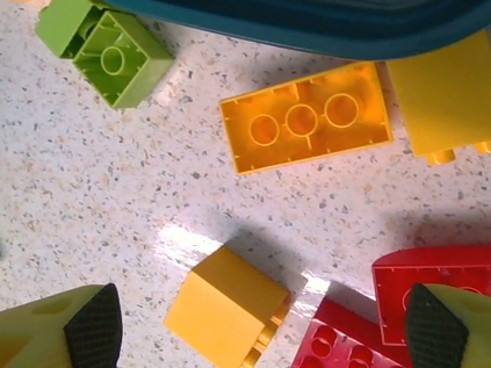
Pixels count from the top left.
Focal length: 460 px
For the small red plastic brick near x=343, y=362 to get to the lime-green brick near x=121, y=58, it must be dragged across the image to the left.
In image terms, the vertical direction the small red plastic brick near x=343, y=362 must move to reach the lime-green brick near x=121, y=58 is up.
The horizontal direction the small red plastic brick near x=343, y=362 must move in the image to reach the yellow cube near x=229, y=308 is left.
